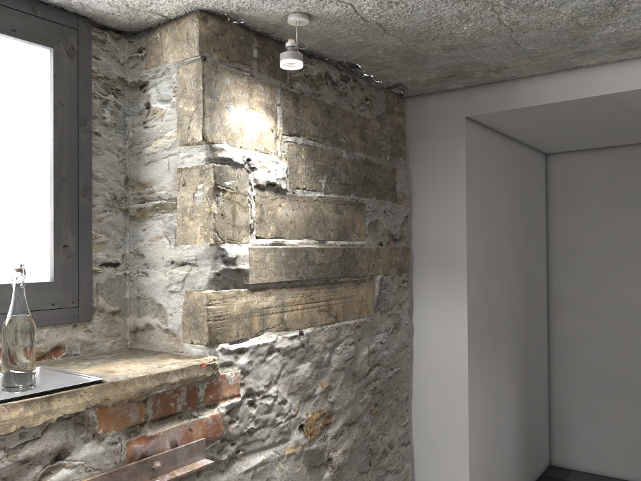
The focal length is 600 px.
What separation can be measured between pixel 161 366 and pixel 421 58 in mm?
1521

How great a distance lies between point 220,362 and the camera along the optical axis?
6.06ft

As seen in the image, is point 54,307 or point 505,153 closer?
point 54,307

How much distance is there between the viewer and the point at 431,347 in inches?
113

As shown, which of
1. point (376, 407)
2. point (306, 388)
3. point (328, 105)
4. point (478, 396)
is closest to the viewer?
point (306, 388)

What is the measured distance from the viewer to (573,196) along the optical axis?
379 centimetres

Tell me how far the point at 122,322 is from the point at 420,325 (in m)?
1.46

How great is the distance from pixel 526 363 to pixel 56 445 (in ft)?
9.09

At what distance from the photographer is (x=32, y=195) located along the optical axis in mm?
1783

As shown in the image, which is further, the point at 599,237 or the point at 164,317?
the point at 599,237

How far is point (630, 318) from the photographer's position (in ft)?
11.8

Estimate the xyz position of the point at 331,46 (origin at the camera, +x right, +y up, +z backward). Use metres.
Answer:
(0.04, 0.71, -2.20)

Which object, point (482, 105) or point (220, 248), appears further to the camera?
point (482, 105)

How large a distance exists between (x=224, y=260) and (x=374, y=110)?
1.13 meters

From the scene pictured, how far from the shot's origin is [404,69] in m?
2.49

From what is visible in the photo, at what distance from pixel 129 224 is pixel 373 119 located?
1.18 meters

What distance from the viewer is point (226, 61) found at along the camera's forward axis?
6.29 feet

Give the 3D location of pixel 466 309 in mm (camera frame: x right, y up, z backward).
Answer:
(677, -321, -2767)

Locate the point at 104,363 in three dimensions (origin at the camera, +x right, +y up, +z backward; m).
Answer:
(-0.64, -0.36, -1.76)

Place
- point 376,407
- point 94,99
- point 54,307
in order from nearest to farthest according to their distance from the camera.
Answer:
point 54,307 < point 94,99 < point 376,407

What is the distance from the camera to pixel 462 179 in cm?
279

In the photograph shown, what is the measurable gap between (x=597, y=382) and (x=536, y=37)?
7.97 ft

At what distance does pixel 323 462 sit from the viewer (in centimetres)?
229
